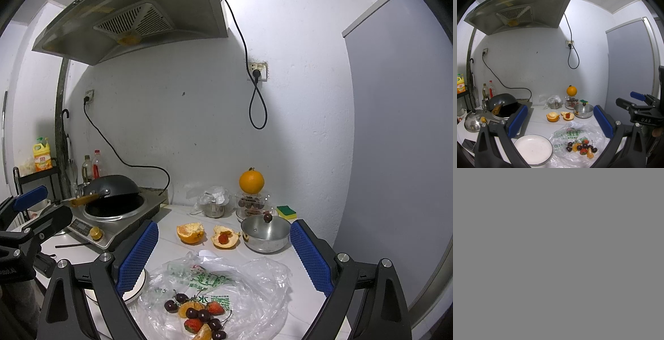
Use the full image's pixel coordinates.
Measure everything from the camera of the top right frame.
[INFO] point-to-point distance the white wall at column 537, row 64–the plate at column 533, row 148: 69 cm
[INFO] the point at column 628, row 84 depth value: 46 cm
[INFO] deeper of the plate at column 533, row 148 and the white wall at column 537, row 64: the white wall
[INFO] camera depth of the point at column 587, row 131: 38 cm
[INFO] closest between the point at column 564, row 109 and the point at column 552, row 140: the point at column 552, row 140
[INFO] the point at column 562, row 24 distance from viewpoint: 72 cm
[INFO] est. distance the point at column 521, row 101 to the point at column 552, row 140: 46 cm
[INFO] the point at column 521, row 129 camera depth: 39 cm
